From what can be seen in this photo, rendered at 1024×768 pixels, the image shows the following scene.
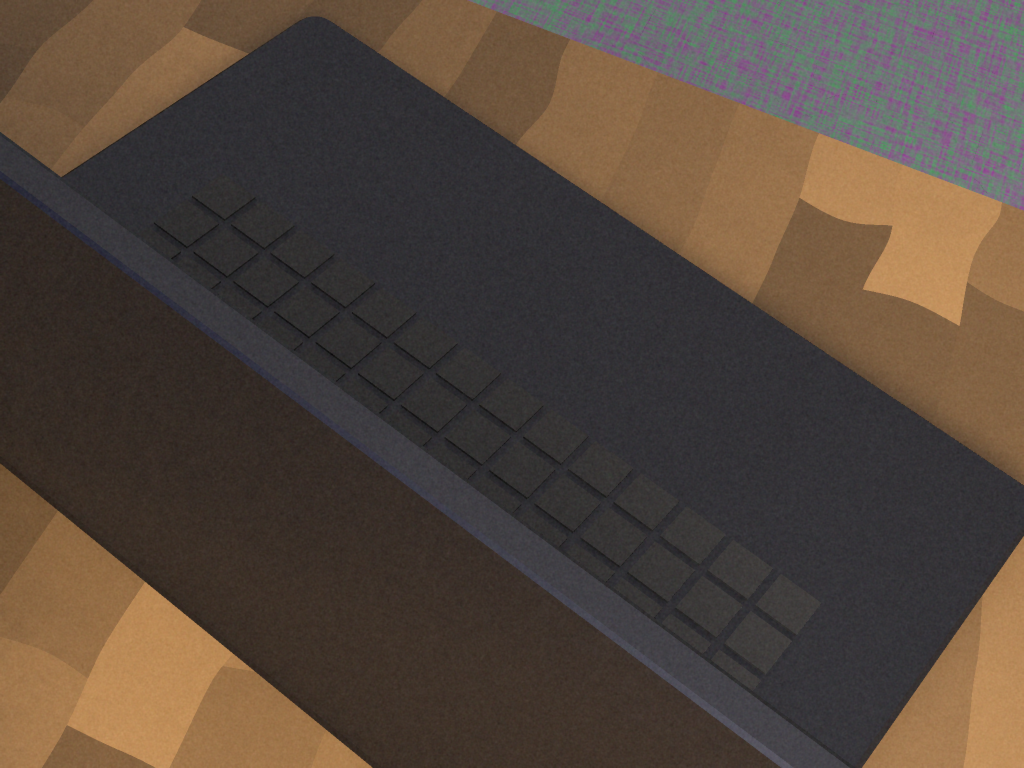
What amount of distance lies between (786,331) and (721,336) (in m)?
0.026

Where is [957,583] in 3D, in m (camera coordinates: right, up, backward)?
(0.148, -0.066, -0.571)

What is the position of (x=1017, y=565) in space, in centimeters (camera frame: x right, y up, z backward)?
(17.5, -6.3, -59.5)

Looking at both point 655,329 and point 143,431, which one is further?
point 655,329

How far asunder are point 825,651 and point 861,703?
0.066 ft

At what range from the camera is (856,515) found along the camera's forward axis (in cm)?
58.1

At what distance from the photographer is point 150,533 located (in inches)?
18.88

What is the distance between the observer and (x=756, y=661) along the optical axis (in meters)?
0.538

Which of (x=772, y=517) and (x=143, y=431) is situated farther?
(x=772, y=517)

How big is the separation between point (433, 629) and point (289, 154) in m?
0.313

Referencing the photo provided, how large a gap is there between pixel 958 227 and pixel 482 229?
20.2 centimetres

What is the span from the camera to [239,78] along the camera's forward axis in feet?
2.163

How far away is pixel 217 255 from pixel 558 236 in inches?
4.96

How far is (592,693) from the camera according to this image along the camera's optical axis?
327 millimetres

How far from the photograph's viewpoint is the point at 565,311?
2.018 ft

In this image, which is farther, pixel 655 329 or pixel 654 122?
pixel 654 122

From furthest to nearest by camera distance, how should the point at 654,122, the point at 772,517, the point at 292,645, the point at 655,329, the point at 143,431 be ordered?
the point at 654,122 > the point at 655,329 > the point at 772,517 > the point at 292,645 > the point at 143,431

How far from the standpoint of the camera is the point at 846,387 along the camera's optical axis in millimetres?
616

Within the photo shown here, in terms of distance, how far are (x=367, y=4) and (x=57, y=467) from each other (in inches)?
11.58

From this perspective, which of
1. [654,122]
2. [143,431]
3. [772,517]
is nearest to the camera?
[143,431]

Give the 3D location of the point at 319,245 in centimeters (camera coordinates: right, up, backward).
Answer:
(-6.9, 4.9, -61.3)

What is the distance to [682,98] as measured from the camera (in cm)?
71.5

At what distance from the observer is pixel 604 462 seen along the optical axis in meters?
0.575
